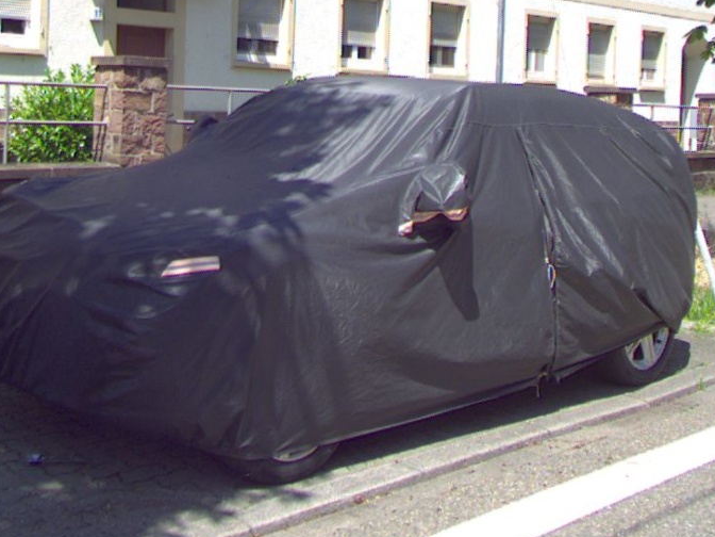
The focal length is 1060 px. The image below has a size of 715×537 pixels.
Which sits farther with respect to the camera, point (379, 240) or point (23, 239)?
point (379, 240)

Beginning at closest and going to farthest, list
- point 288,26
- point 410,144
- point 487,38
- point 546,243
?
point 410,144
point 546,243
point 288,26
point 487,38

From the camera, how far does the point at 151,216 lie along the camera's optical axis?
4320mm

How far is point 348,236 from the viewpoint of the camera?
4.51 m

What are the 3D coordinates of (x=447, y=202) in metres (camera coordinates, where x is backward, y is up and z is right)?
(-4.71, 0.28, 0.38)

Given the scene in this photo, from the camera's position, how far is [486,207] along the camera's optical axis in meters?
5.07

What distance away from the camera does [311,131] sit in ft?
17.1

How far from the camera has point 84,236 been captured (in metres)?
4.22

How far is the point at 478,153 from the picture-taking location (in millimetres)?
5133

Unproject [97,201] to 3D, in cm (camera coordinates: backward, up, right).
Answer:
(-451, 27, -113)

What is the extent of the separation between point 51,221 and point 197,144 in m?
1.34

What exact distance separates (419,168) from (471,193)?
25 cm

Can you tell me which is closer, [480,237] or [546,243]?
[480,237]

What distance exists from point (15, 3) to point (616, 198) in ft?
37.7

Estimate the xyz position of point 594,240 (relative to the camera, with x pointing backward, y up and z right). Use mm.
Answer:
(-5752, 157, 1203)

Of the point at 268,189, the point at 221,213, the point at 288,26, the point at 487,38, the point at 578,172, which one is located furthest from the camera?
the point at 487,38

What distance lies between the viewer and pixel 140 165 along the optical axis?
529 centimetres

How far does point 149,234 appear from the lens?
13.8ft

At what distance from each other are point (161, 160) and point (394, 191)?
135 centimetres

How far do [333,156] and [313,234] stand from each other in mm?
645

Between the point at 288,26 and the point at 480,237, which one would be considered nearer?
the point at 480,237

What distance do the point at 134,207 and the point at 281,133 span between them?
1.19 m

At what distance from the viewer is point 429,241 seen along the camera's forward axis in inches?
193
